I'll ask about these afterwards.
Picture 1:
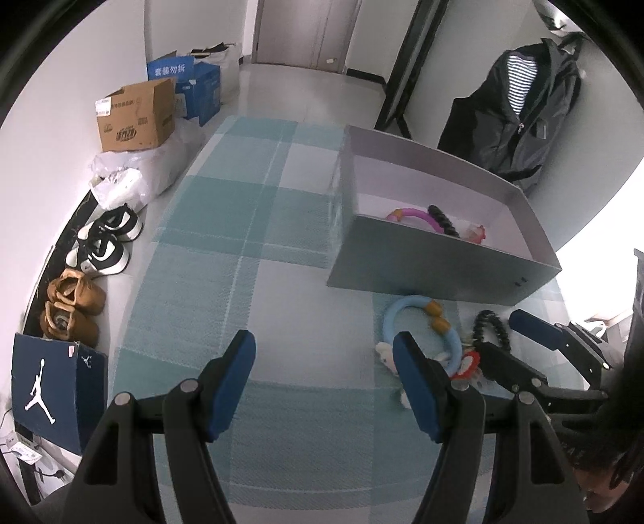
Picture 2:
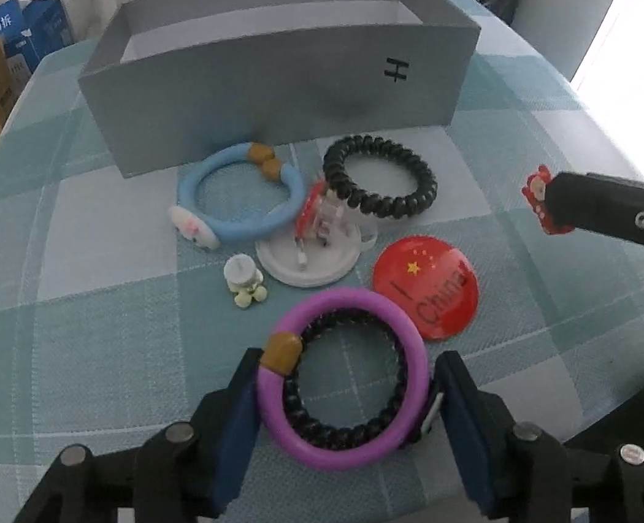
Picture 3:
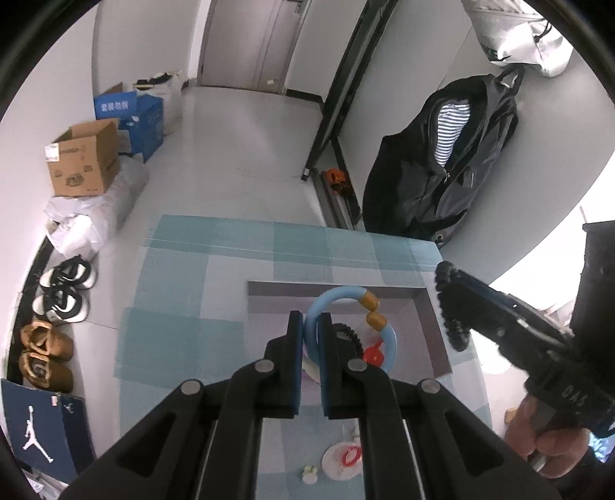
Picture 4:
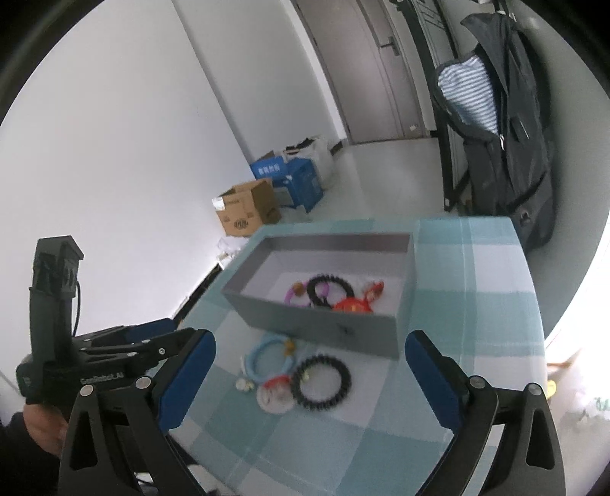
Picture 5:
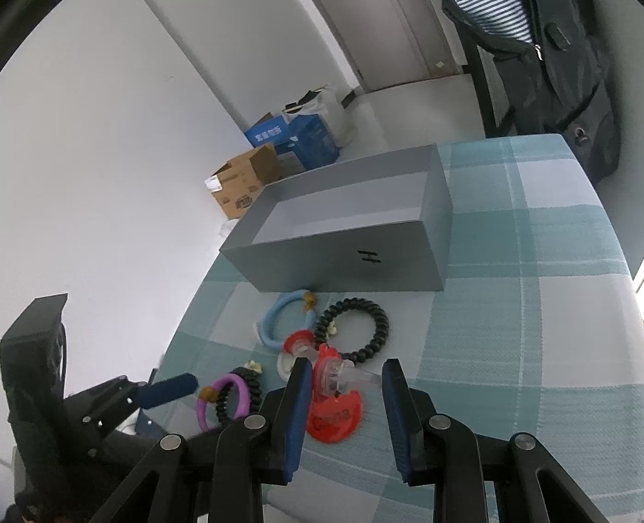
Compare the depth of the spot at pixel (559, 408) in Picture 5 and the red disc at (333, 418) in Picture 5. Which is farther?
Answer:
The more distant is the red disc at (333, 418) in Picture 5.
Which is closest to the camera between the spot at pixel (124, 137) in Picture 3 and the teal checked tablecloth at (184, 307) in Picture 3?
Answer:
Should be the teal checked tablecloth at (184, 307) in Picture 3.
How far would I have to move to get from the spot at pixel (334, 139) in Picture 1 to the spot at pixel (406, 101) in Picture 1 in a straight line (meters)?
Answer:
Just about 1.297 metres.
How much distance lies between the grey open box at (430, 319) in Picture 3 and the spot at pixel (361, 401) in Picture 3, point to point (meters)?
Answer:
They're about 0.186 metres apart.
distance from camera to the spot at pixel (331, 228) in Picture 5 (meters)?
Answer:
It's 0.285 metres away.
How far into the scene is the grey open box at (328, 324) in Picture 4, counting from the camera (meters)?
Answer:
It's 0.179 metres away.
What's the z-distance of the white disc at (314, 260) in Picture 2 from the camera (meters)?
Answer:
Maybe 0.144 metres.
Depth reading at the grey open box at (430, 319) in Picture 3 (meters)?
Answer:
Close to 0.212 metres.
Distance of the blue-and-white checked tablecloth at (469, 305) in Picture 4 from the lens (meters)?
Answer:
0.183 metres, roughly.
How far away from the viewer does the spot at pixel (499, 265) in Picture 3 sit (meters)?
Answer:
The spot at pixel (499, 265) in Picture 3 sits about 0.337 metres away.
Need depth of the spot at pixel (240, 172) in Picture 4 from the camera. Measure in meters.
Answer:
1.204 metres, roughly.
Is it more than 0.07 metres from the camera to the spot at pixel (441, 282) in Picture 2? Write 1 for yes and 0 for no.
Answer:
1
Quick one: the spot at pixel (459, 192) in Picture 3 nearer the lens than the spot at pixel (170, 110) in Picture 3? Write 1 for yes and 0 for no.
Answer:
1
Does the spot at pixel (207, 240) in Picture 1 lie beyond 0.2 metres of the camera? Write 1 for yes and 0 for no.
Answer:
0
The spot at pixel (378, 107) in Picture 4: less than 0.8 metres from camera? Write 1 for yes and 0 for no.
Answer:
0
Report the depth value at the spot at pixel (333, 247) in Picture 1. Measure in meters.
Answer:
The depth is 0.150 metres.
